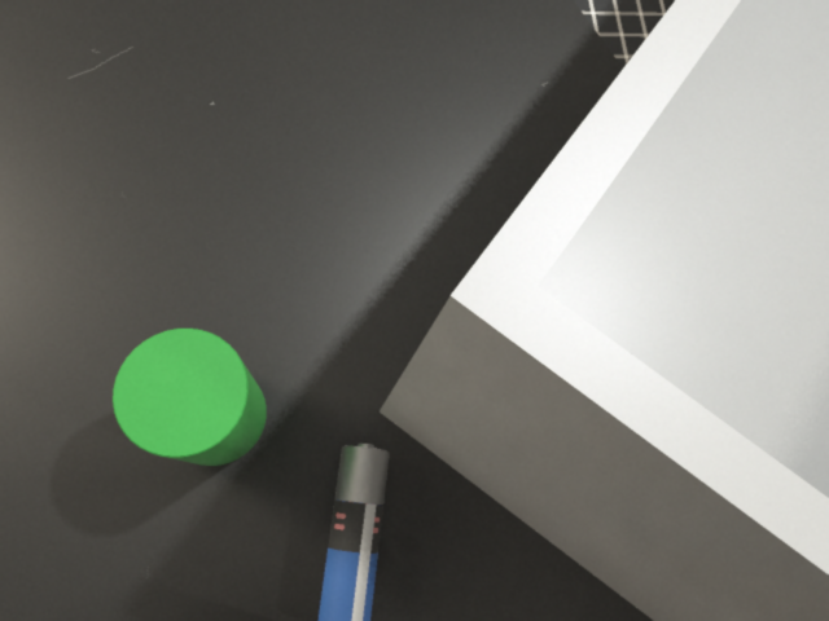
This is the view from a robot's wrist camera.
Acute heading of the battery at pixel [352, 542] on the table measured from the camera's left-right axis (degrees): 84
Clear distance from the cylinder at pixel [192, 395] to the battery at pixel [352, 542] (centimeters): 2.5
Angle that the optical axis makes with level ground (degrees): 72
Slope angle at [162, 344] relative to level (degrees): 0
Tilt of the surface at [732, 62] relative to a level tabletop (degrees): 0
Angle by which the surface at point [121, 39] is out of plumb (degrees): 90
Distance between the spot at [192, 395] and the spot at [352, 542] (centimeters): 6.2
